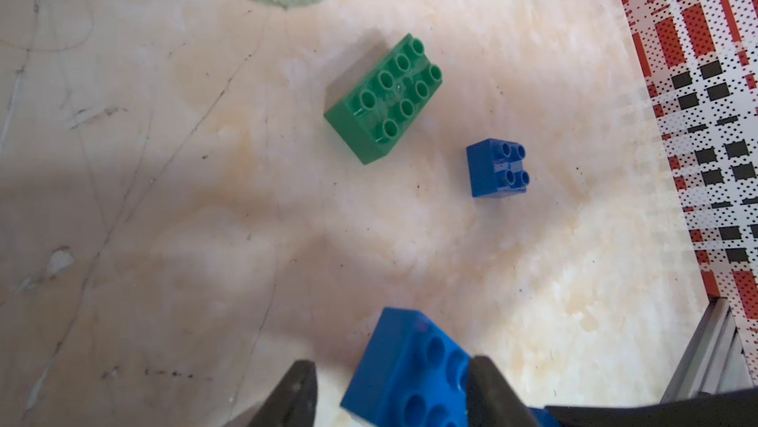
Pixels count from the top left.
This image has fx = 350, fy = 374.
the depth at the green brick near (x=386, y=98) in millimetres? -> 171 millimeters
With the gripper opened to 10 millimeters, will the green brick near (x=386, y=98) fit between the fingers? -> Nope
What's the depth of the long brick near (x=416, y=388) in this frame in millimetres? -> 103 millimeters
